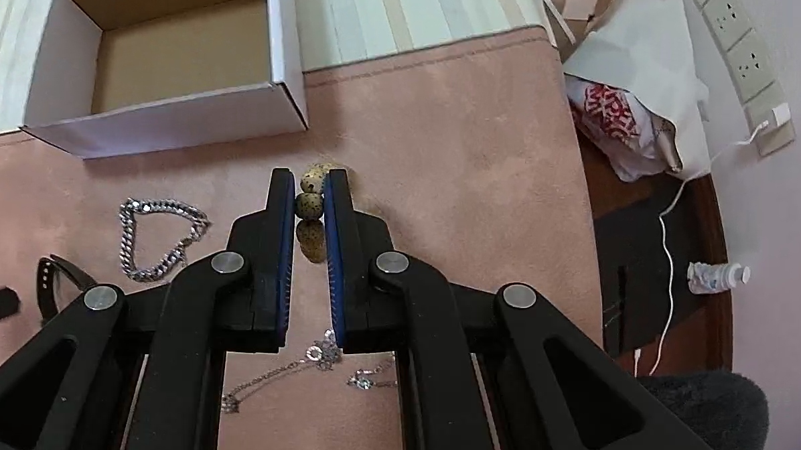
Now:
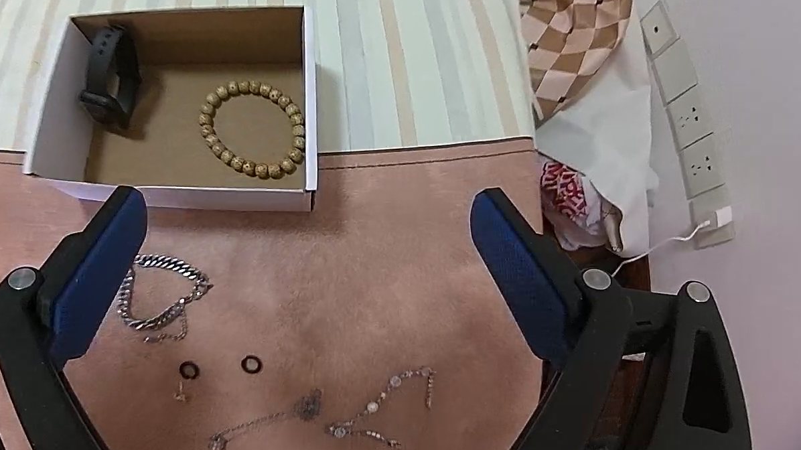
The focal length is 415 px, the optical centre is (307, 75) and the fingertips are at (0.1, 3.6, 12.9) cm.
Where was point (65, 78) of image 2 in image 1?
[57, 38]
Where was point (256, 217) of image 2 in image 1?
[250, 144]
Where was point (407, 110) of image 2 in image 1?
[398, 15]
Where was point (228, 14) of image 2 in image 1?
out of view
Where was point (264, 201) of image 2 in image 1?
[246, 115]
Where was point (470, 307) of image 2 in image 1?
[500, 218]
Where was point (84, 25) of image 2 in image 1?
out of view
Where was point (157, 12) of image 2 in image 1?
out of view
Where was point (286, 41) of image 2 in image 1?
out of view
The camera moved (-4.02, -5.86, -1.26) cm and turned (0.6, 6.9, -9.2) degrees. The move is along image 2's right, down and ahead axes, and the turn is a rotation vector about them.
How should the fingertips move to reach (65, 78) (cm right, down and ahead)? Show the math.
In image 1: (57, 38)
Lens distortion: too large to triangulate
Estimated depth ≈ 25.9 cm
Right of the camera ≈ -17.2 cm
Down from the camera ≈ 0.2 cm
From the fingertips = (right, down, depth) - fingertips = (-17.2, 0.2, 25.9) - (0.1, 3.6, 12.9) = (-17.3, -3.4, 13.0) cm
Would closing now pinch that exact spot? no
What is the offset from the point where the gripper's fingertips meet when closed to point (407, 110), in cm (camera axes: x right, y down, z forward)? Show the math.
In image 1: (398, 15)
Lens distortion: small
Without the rotation = (398, 15) rotated by (-0.6, -6.9, 9.2) degrees = (355, 32)
Disparity in y = 32 - 110 = -78 px
Pixels from centre = 32 - 75 = -43 px
Depth = (focal length × move down - pixels from centre × move ahead) / disparity = (415 × (-5.86) - (-43) × (-1.26)) / (-78) = (-2431.9 - 54.18) / (-78) = -2486.08 / (-78) = 31.9 cm
Right of the camera = (x - centre x) × depth / focal length = (407 - 307) × 31.9 / 415 = 7.7 cm
Down from the camera = (y - centre y) × depth / focal length = (110 - 75) × 31.9 / 415 = 2.7 cm
From the fingertips = (right, down, depth) - fingertips = (7.7, 2.7, 31.9) - (0.1, 3.6, 12.9) = (7.6, -0.9, 19.0) cm
Would closing now pinch that exact spot? no
